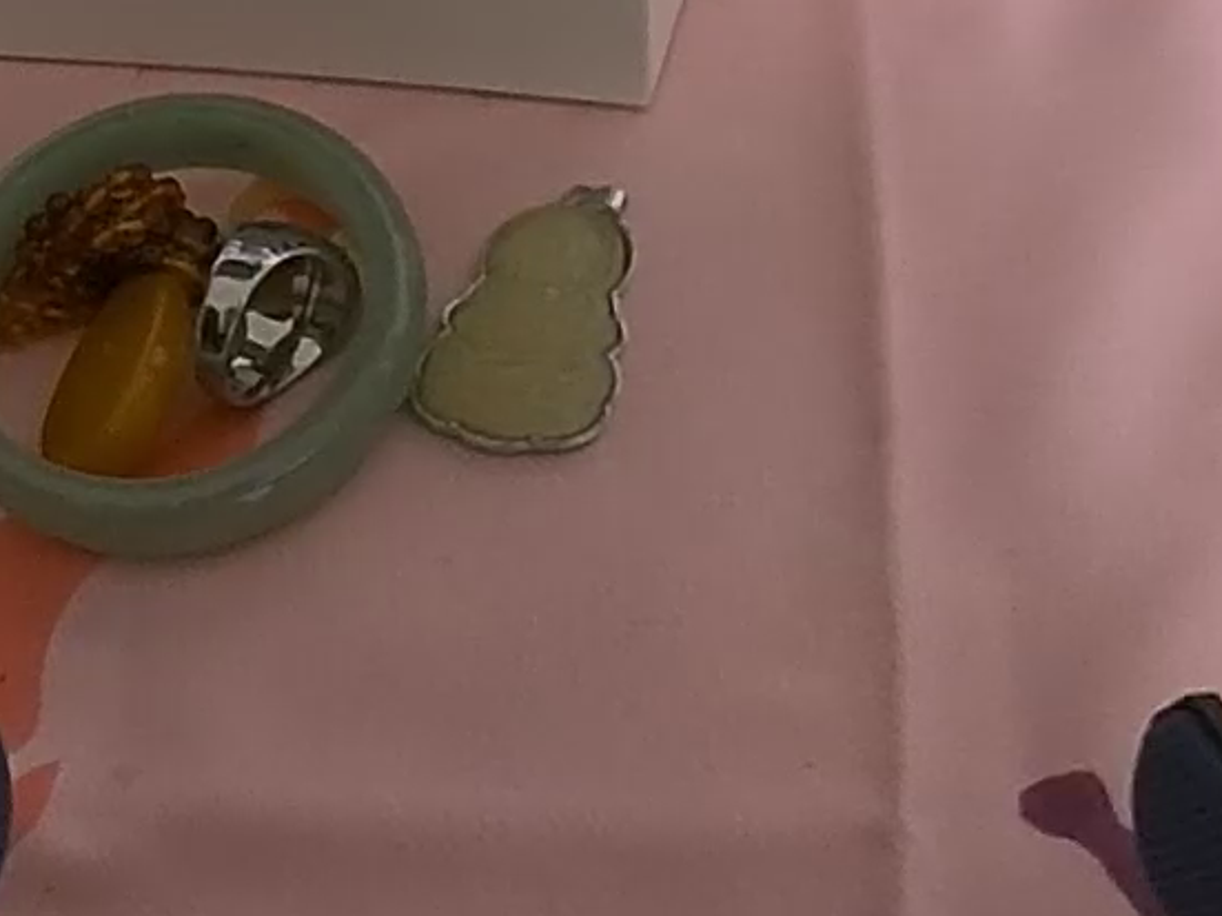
If the aim is to nudge the amber oval stone so it ends up further from the gourd-shaped pale pendant, should the gripper contact the amber oval stone on its right or left side from the camera's perspective?
Answer: Right
Packing a shelf left to right in the order shown in the photo, does the gourd-shaped pale pendant go in before or after the amber oval stone?
Answer: After
To approach the pink cloth at pixel column 1027, row 256, should a gripper at the image's centre head left or right in the picture?
Answer: Right
In a horizontally flipped print of this photo, which half, left or right, should you tell a friend to check for the part of the pink cloth at pixel column 1027, row 256?
Answer: Left
